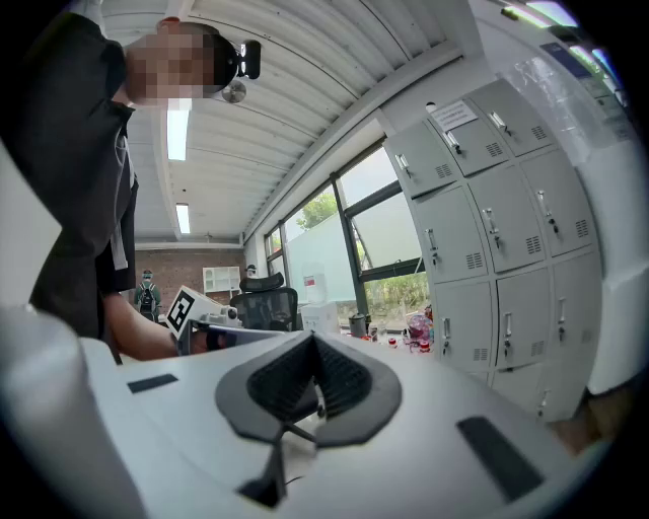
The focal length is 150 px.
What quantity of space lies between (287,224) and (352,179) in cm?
184.1

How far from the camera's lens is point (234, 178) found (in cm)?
218.7

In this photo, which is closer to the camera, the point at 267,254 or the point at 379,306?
the point at 379,306

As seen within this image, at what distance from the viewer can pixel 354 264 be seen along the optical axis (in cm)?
189.3

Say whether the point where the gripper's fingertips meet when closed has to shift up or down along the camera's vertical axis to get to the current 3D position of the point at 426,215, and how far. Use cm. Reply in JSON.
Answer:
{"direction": "up", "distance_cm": 27.2}

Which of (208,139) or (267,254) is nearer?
(208,139)

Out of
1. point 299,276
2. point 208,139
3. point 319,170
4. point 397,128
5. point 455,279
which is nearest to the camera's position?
point 455,279

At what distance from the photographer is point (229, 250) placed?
13.807ft

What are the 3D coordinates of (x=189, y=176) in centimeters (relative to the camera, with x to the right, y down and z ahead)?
(-202.3, -124.3, 175.3)

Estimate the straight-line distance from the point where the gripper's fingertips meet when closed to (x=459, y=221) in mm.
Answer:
834

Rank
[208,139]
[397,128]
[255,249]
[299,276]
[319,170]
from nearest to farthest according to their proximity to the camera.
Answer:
[397,128]
[208,139]
[319,170]
[299,276]
[255,249]

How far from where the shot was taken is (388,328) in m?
1.534

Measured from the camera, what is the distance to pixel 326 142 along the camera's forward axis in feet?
5.548

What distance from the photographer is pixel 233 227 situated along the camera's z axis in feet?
12.722

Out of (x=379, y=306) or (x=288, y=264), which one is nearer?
(x=379, y=306)

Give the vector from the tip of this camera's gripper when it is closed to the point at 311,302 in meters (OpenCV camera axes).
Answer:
(-0.095, 0.443, 1.547)

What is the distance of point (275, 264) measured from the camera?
3696 millimetres

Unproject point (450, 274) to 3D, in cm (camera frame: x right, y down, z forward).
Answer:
(62.3, 7.9, 60.6)

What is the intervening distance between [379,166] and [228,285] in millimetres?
4389

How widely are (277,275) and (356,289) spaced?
3.481ft

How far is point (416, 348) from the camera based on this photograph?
0.927 m

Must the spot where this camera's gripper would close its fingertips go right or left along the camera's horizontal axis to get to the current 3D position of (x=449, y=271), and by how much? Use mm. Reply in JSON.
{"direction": "right", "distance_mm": 626}

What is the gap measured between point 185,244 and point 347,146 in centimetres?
436.1

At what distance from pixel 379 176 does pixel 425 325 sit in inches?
66.30

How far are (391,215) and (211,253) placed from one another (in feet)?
14.885

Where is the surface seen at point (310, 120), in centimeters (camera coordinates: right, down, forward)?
(-12.4, -167.6, 149.2)

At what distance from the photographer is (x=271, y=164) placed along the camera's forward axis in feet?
6.943
